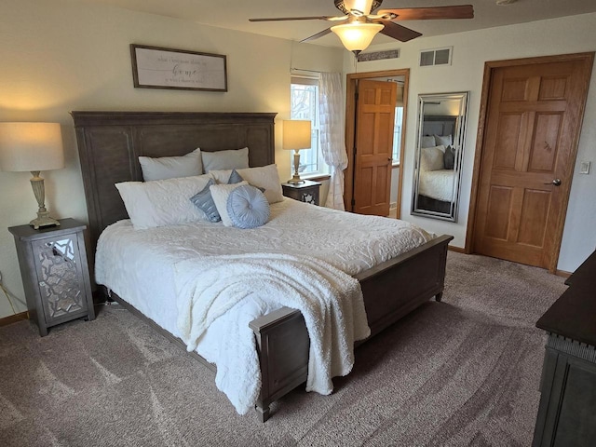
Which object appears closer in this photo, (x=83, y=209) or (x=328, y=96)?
(x=83, y=209)

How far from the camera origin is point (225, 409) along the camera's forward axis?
83.3 inches

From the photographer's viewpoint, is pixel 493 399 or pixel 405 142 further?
pixel 405 142

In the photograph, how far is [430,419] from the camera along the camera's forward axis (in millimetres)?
2049

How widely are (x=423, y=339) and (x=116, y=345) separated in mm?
2167

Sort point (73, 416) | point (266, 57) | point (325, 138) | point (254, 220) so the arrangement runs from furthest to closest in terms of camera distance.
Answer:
point (325, 138), point (266, 57), point (254, 220), point (73, 416)

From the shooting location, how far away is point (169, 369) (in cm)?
246

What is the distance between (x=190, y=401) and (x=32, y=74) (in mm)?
2583

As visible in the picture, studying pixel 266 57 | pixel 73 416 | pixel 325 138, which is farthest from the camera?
pixel 325 138

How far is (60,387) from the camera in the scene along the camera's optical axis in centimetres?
230

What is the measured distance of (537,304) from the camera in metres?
3.32

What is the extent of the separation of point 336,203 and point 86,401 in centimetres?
385

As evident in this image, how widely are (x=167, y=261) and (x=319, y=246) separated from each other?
99 cm

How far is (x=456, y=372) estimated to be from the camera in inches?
95.5

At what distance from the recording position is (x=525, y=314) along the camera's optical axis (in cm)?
316

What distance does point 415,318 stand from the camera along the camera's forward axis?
3.10 m

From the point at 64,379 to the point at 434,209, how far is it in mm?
4064

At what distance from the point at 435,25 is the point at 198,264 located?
328 centimetres

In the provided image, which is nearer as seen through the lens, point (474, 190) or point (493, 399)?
point (493, 399)

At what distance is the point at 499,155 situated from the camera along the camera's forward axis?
4.18m

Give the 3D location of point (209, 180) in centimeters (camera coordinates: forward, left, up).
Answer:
(341, 78, 38)

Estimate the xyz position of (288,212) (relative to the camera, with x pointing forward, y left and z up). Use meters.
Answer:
(3.53, 0.09, 0.10)

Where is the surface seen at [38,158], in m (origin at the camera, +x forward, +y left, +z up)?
(2.68, 1.78, 0.45)
